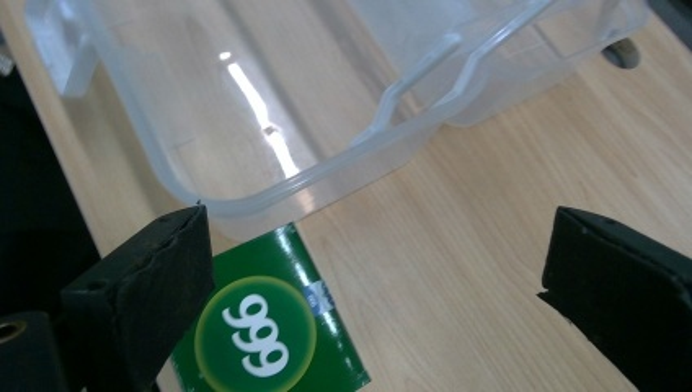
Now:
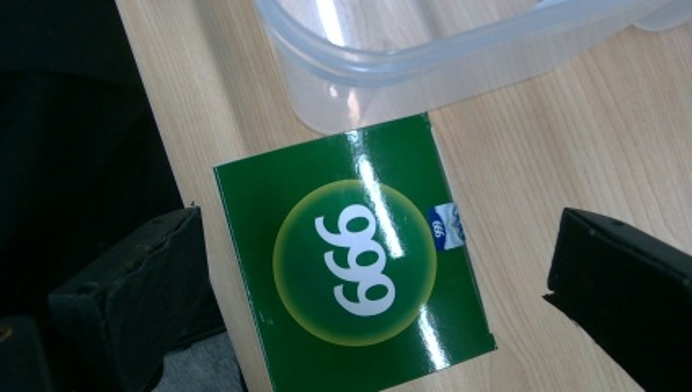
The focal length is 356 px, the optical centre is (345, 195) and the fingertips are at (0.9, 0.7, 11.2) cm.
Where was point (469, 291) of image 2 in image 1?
[344, 342]
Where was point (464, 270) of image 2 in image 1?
[337, 327]
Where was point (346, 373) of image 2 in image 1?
out of view
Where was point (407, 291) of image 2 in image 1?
[297, 351]
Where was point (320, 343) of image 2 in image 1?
out of view
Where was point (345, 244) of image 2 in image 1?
[246, 325]
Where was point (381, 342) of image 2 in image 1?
out of view
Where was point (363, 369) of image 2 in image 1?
out of view
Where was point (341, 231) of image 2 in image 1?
[243, 316]
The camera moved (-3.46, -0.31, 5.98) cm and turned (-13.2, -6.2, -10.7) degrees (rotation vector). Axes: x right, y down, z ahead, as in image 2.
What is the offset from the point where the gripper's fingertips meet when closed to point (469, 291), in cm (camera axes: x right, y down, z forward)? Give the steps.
Match in image 1: (344, 342)
Lens distortion: small
With the camera's turn undone = (344, 342) rotated by (13.2, 6.2, 10.7) degrees = (363, 254)
Parallax in x = 363 - 469 = -106 px
Pixels from centre = 363 - 345 = 18 px
Depth = (focal length * move right - pixels from centre * move ahead) / parallax = (356 * (-3.46) - 18 * 5.98) / (-106) = (-1231.76 - 107.64) / (-106) = -1339.4 / (-106) = 12.6 cm
Right of the camera = (x - centre x) * depth / focal length = (469 - 345) * 12.6 / 356 = 4.4 cm
Down from the camera = (y - centre y) * depth / focal length = (291 - 195) * 12.6 / 356 = 3.4 cm
From the fingertips = (right, down, depth) - fingertips = (4.4, 3.4, 12.6) - (0.9, 0.7, 11.2) = (3.5, 2.7, 1.4) cm
Between the fingers? no
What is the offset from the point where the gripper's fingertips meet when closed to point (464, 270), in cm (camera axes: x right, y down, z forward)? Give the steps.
Match in image 1: (337, 327)
Lens distortion: small
With the camera's turn undone = (337, 327) rotated by (13.2, 6.2, 10.7) degrees = (359, 240)
Parallax in x = 359 - 464 = -105 px
Pixels from centre = 359 - 345 = 14 px
Depth = (focal length * move right - pixels from centre * move ahead) / parallax = (356 * (-3.46) - 14 * 5.98) / (-105) = (-1231.76 - 83.72) / (-105) = -1315.48 / (-105) = 12.5 cm
Right of the camera = (x - centre x) * depth / focal length = (464 - 345) * 12.5 / 356 = 4.2 cm
Down from the camera = (y - centre y) * depth / focal length = (270 - 195) * 12.5 / 356 = 2.6 cm
From the fingertips = (right, down, depth) - fingertips = (4.2, 2.6, 12.5) - (0.9, 0.7, 11.2) = (3.3, 1.9, 1.3) cm
Between the fingers? no
